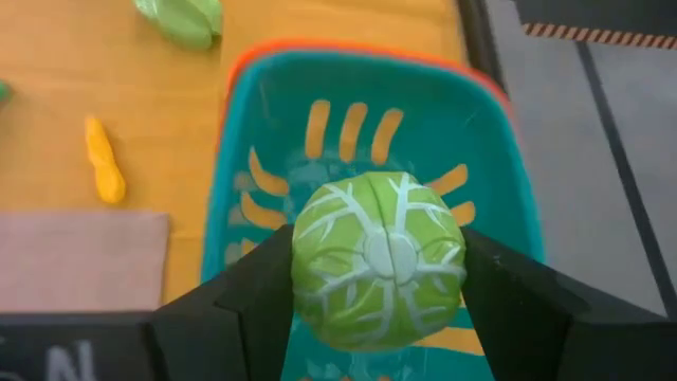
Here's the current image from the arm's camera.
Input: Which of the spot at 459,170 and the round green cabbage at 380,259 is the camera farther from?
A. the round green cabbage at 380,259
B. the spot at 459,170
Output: B
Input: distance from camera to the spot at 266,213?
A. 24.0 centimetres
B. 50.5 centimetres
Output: A
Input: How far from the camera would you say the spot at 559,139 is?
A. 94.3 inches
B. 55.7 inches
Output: B
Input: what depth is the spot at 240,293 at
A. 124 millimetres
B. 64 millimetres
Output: B
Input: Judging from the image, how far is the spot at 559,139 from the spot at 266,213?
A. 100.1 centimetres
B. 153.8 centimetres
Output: B
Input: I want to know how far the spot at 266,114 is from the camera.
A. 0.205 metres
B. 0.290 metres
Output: A
